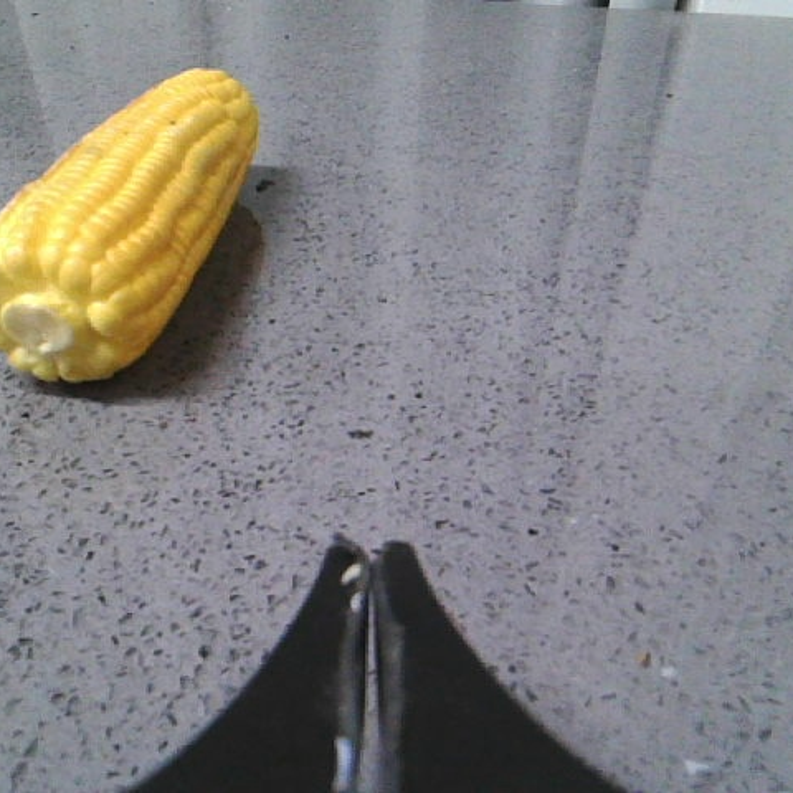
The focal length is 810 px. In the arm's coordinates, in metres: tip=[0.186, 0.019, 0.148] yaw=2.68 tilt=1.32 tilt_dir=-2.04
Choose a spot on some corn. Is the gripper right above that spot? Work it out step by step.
Corn: at (109, 223)
Going straight down, the gripper lands at: (376, 751)
Error right in the picture: about -0.062 m
Error up in the picture: about 0.109 m
Picture right, in the arm's axes = (cos(yaw), sin(yaw)) = (cos(2.68), sin(2.68)) = (-0.895, 0.445)
Picture up, in the arm's axes = (-sin(yaw), cos(yaw)) = (-0.445, -0.895)
Move = error right * picture right + error up * picture up = -0.062 * (-0.895, 0.445) + 0.109 * (-0.445, -0.895) = (0.007, -0.125) m
Target = tip + move = (0.186, 0.019) + (0.007, -0.125) = (0.193, -0.106) m
Distance to move = sqrt(0.007^2 + (-0.125)^2) = 0.125 m
Lined up (within 0.02 m)? 0.125 >= 0.02, so no
